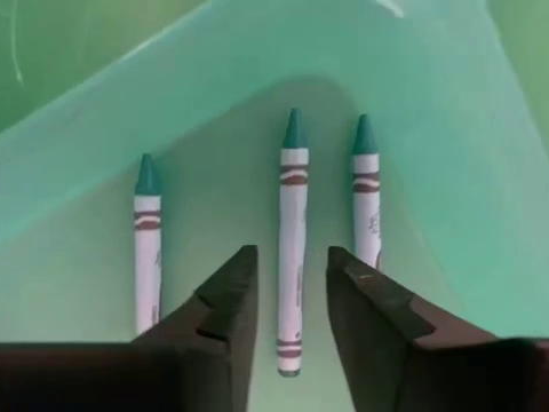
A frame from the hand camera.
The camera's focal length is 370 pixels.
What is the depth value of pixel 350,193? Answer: 5 inches.
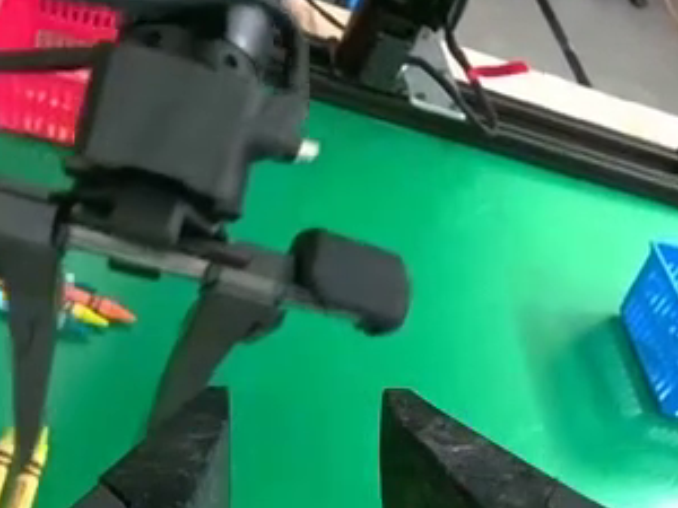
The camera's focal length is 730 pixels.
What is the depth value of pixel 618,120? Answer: 29 inches.
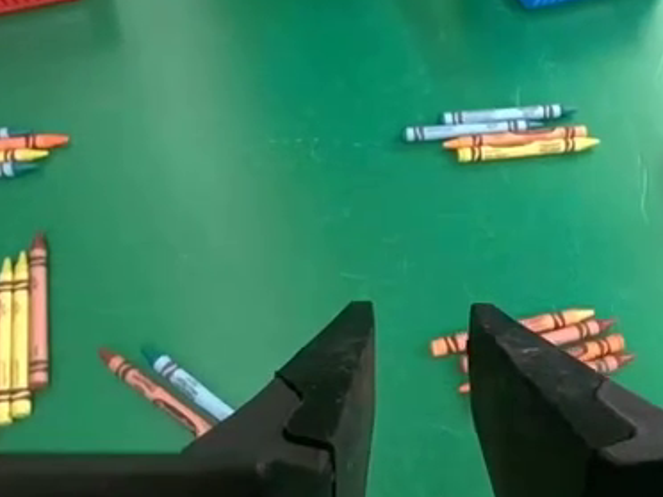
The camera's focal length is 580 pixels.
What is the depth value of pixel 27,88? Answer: 16 inches.
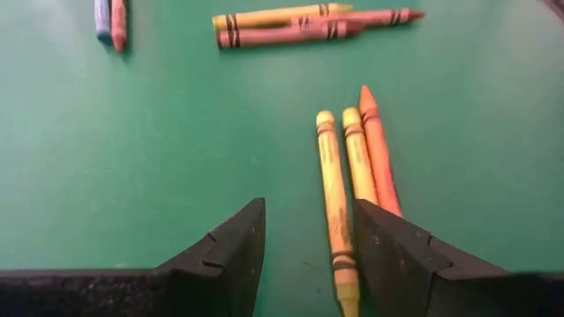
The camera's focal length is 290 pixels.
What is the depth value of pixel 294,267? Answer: 4 inches.
